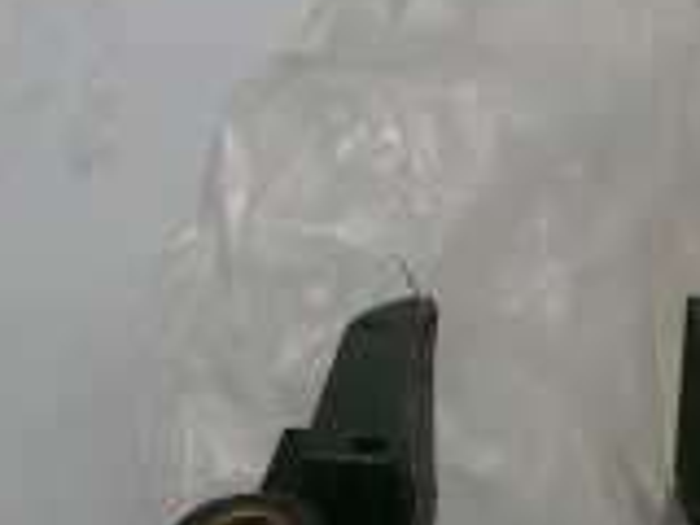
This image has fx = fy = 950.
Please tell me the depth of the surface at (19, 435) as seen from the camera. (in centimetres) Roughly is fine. Depth: 20 cm.
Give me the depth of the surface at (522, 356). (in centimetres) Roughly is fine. Roughly 20 cm.
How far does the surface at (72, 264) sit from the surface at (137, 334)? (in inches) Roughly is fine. They're about 1 in apart.
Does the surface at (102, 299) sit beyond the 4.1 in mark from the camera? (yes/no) Yes
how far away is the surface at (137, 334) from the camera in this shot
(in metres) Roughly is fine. Maybe 0.22 m.
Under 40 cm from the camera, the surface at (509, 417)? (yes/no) Yes
